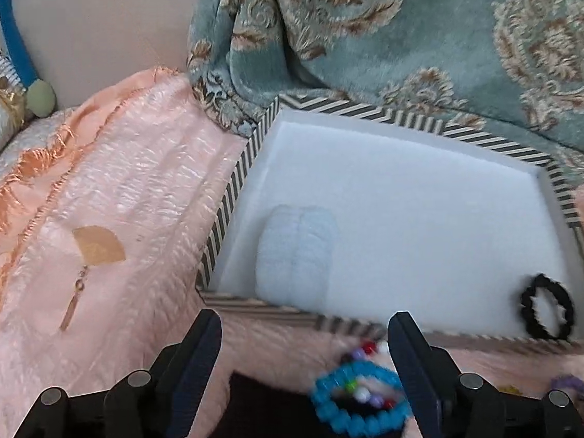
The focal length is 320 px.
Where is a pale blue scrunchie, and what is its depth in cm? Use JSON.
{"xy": [295, 257], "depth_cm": 19.3}
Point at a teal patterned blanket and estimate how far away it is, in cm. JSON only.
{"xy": [464, 4], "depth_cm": 26.8}
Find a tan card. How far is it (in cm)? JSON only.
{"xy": [99, 247], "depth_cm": 24.3}
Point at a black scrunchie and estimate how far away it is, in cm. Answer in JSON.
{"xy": [546, 305], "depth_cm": 21.7}
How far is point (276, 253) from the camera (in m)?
0.193
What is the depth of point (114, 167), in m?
0.292
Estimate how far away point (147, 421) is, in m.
0.062
